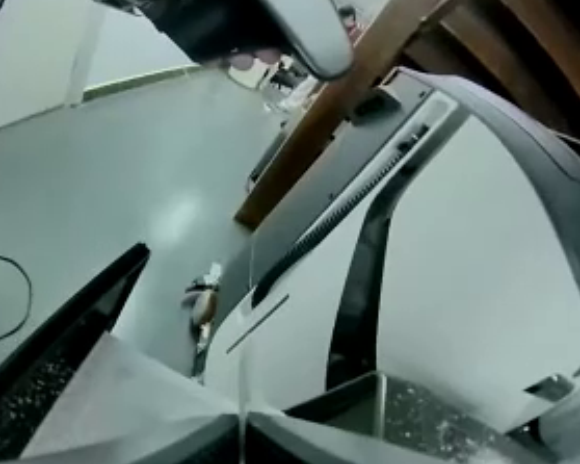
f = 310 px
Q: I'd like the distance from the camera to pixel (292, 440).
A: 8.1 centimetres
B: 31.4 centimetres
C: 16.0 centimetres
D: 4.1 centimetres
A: A
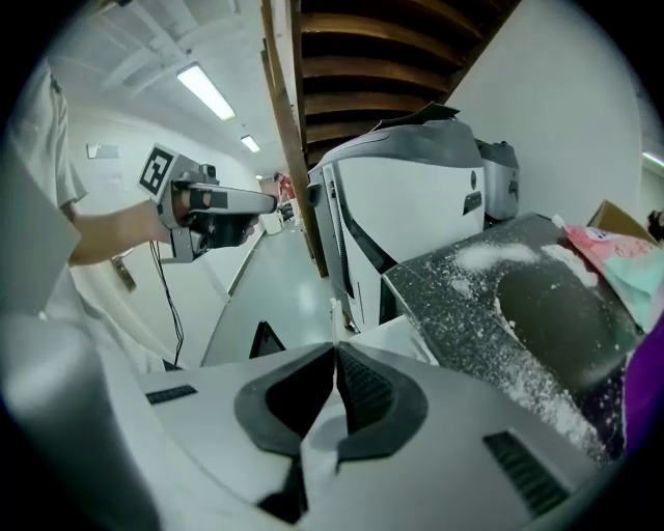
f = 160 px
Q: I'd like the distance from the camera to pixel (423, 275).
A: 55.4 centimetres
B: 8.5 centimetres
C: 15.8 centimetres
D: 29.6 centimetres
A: C
